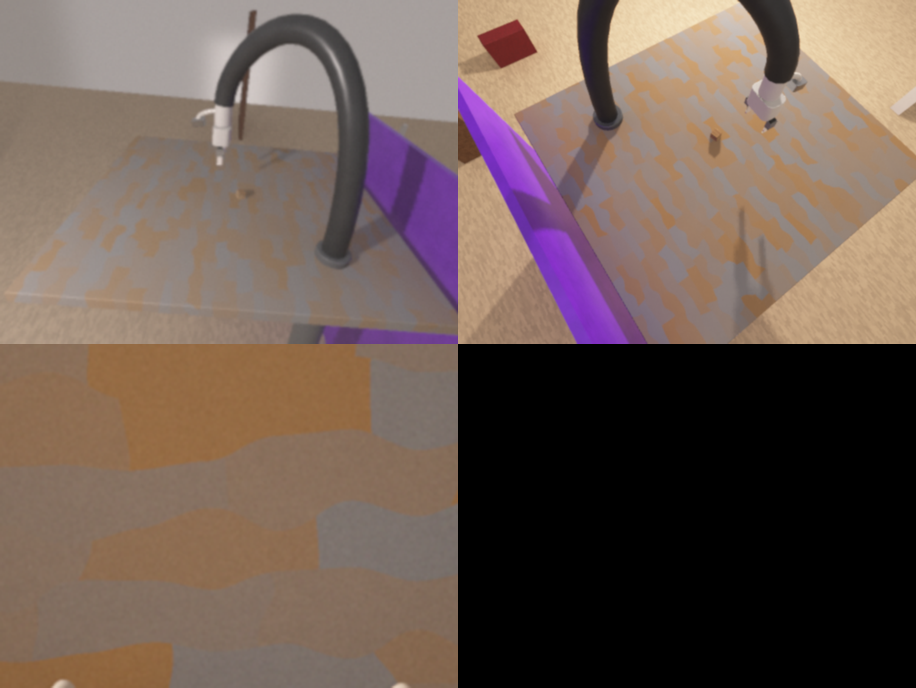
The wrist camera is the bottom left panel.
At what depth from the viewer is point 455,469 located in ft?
0.675

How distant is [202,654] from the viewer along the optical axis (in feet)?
0.773

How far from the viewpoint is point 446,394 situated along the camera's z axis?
19.8cm

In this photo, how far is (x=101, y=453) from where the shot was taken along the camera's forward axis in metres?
0.216

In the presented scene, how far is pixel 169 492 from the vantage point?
218 millimetres

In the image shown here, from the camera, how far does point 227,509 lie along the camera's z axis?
0.218 metres
